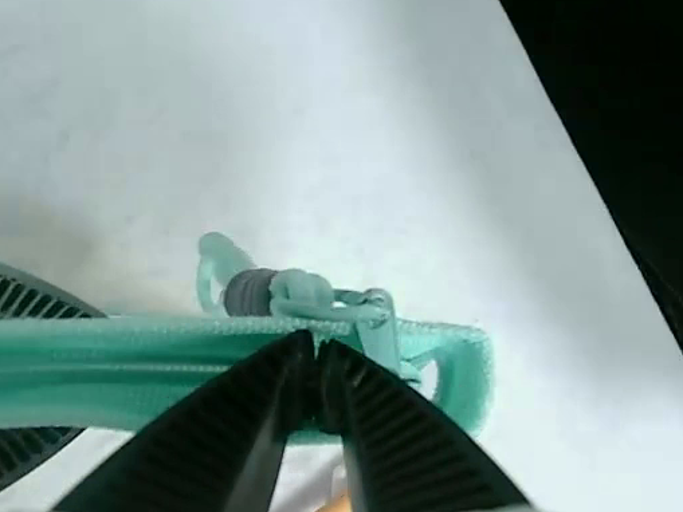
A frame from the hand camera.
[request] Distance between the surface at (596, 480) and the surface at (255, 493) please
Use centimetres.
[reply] Around 32.3 cm.
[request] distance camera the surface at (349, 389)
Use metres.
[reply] The depth is 0.116 m.
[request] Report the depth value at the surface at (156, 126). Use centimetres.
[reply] The camera is 29.2 cm from the surface at (156, 126).
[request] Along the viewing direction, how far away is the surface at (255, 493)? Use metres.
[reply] About 0.103 m.
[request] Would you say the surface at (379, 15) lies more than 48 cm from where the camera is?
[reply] no
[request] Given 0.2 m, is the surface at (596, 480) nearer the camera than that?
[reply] no
